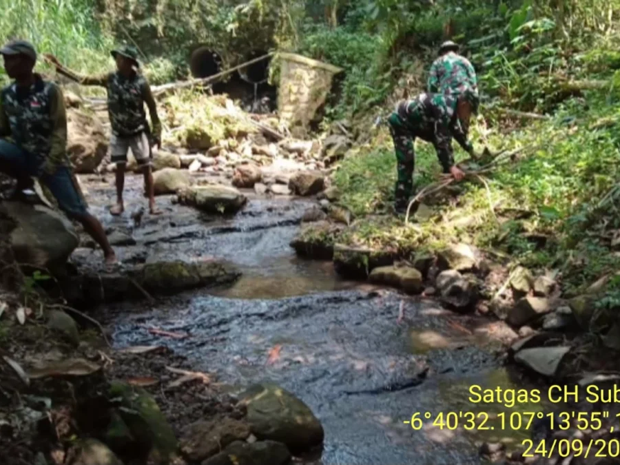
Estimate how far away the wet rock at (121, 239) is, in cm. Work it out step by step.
Edges: (107, 237), (135, 240)
Physical size ≈ 29.3 cm
Size in the image = √((135 − 107)² + (240 − 237)²) = 28 px
Focal length ≈ 620 px
Distance = focal length × physical size ÷ size in the image = 620 × 29.3 ÷ 28 = 648.8 cm
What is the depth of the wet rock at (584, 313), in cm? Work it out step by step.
Edges: (573, 297), (588, 327)
Physical size ≈ 23.5 cm
Size in the image = √((588 − 573)² + (327 − 297)²) = 34 px
Distance = focal length × physical size ÷ size in the image = 620 × 23.5 ÷ 34 = 428.5 cm
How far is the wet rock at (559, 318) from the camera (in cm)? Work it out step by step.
Edges: (542, 324), (572, 314)
Physical size ≈ 23.3 cm
Size in the image = √((572 − 542)² + (324 − 314)²) = 32 px
Distance = focal length × physical size ÷ size in the image = 620 × 23.3 ÷ 32 = 451.4 cm
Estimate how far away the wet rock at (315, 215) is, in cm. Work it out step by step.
Edges: (301, 217), (325, 214)
Physical size ≈ 29.5 cm
Size in the image = √((325 − 301)² + (217 − 214)²) = 24 px
Distance = focal length × physical size ÷ size in the image = 620 × 29.5 ÷ 24 = 762.1 cm
